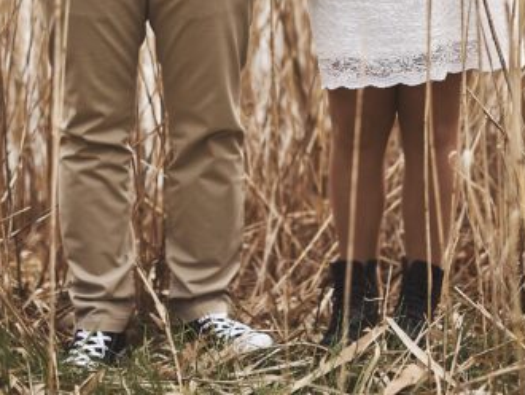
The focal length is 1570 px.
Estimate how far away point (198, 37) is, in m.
3.45
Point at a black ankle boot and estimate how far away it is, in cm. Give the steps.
Pixel: (419, 297)
Endpoints: (409, 336), (425, 263)
Span in the image = √((425 − 409)² + (336 − 263)²) = 75 px
Physical span ≈ 16.4 cm
Depth = focal length × physical span ÷ span in the image = 1570 × 16.4 ÷ 75 = 343.3 cm
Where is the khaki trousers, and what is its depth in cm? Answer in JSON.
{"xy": [196, 78], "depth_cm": 348.2}
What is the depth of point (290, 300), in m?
3.95
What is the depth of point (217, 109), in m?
3.49
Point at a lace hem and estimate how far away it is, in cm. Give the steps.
Pixel: (404, 67)
Endpoints: (322, 77), (500, 61)
Span in the image = √((500 − 322)² + (77 − 61)²) = 179 px
Physical span ≈ 37.7 cm
Depth = focal length × physical span ÷ span in the image = 1570 × 37.7 ÷ 179 = 330.7 cm
